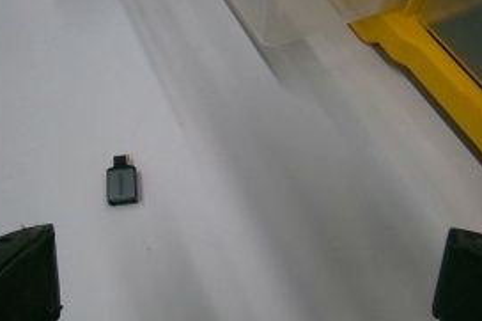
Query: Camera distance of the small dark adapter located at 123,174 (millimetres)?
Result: 191 millimetres, roughly.
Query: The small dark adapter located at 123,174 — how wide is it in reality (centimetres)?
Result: About 1.4 centimetres.
